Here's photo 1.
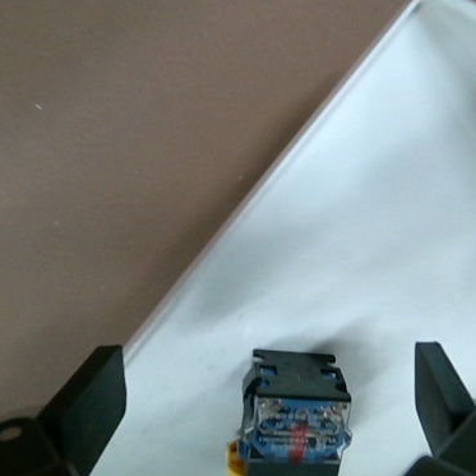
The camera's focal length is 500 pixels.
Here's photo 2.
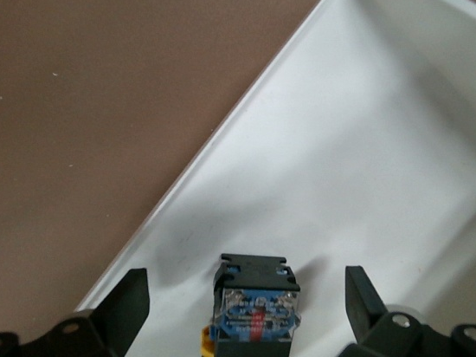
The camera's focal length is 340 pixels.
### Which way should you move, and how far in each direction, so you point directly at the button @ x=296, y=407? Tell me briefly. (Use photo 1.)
Go 0.9 cm right and 1.8 cm down.

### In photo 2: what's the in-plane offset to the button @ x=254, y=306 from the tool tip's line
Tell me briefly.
Shift 0.5 cm right and 0.2 cm down.

